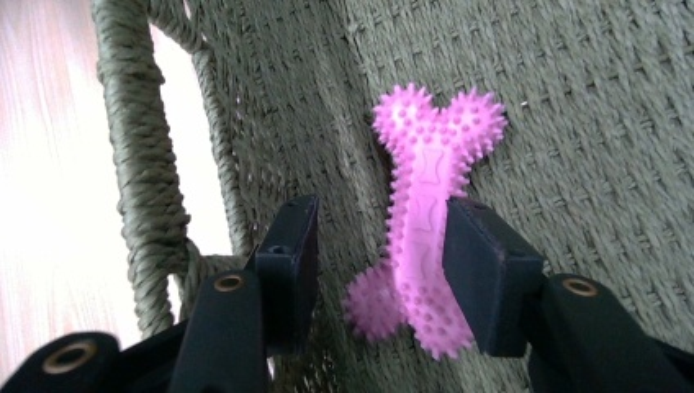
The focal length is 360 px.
**Question:** For the point at column 452, row 159 and the point at column 362, row 167, which is farther from the camera?
**Answer:** the point at column 362, row 167

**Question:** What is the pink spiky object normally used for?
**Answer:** It is normally used as a chew toy for a dog.

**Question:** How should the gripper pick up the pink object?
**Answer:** Close the jaws around its narrow middle section and lift it gently.

**Question:** Depth reading at the point at column 81, row 41?
**Answer:** roughly 253 millimetres

**Question:** Which one is closer to the lens, the point at column 159, row 249 or the pink spiky bone-shaped toy at column 429, row 164, in this image?
**Answer:** the point at column 159, row 249

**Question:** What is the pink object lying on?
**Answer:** A grey-green woven surface

**Question:** Has the point at column 573, row 99 got more than 300 millimetres of space between it and the camera? (Y/N)
**Answer:** N

